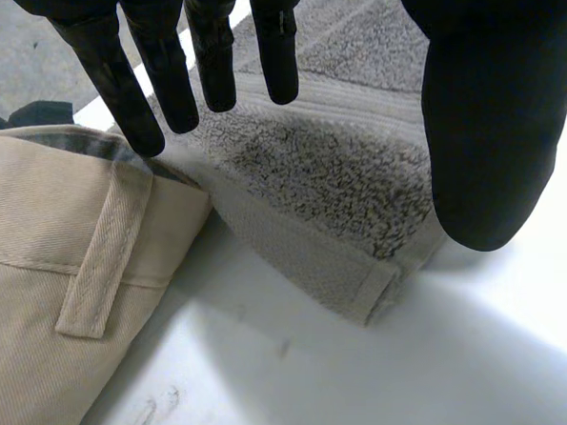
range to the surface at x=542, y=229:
10.4 centimetres.
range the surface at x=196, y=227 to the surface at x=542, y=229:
11.3 centimetres.
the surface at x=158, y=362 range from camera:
12.8 centimetres.
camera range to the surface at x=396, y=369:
9.7 centimetres.
